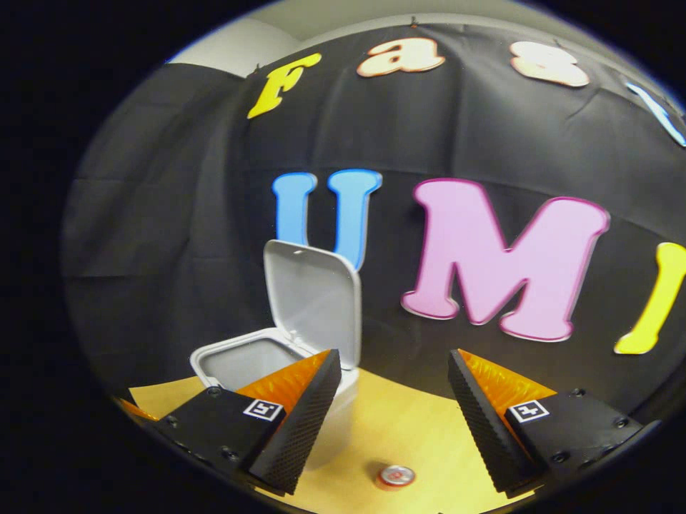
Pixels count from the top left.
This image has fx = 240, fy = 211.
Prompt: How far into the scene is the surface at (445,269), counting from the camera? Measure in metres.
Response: 0.391 metres.

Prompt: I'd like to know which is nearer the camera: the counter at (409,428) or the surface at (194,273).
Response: The counter at (409,428).

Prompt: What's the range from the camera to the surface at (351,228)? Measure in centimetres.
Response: 49.0 centimetres.

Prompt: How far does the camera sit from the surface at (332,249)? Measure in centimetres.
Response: 53.1 centimetres.

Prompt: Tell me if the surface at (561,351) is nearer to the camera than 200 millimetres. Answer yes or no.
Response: No.

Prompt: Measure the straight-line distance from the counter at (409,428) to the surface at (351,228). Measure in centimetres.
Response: 56.8 centimetres.

